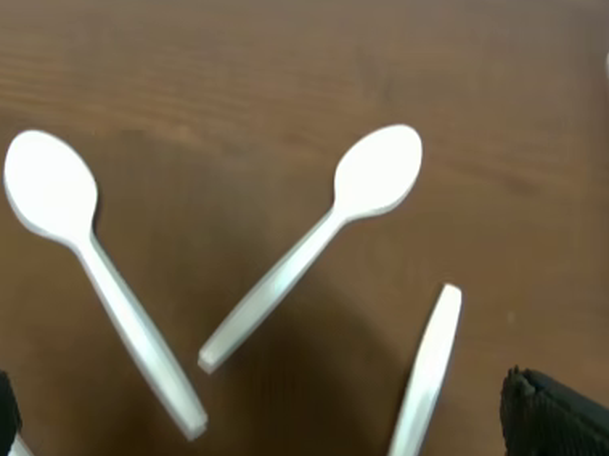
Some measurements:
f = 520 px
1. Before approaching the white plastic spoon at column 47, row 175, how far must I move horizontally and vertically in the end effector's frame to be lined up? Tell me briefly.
Go 10.0 centimeters to the left and 2.3 centimeters down.
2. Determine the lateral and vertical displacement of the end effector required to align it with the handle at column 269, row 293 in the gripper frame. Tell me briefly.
You'd move 0.7 centimeters to the right and 6.4 centimeters down.
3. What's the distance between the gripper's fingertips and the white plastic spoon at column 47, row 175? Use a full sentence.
From the end effector fingertips to the white plastic spoon at column 47, row 175 it is 19.5 centimeters.
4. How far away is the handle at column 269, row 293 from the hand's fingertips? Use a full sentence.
The handle at column 269, row 293 sits 14.2 centimeters from the gripper's fingertips.
